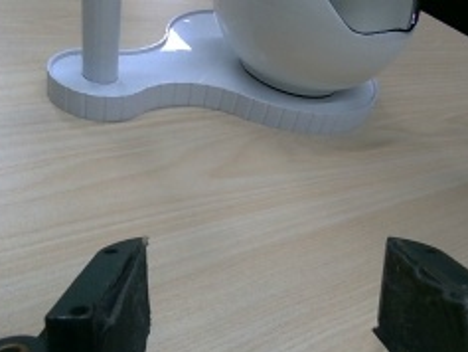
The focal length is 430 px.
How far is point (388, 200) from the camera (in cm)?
25.3
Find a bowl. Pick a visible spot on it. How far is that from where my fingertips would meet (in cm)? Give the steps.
Where the fingertips would meet: at (267, 266), depth ≈ 11.4 cm
Bowl: at (312, 46), depth ≈ 24.3 cm
Ahead = object depth − fingertip depth = 24.3 − 11.4 = 12.9 cm
Right of the fingertips ≈ 3.7 cm
Down from the fingertips ≈ -11.6 cm
Total distance = √(ahead² + right² + down²) = √(12.9² + 3.7² + (-11.6)²) = 17.7 cm
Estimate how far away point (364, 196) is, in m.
0.250
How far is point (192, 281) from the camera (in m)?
0.175
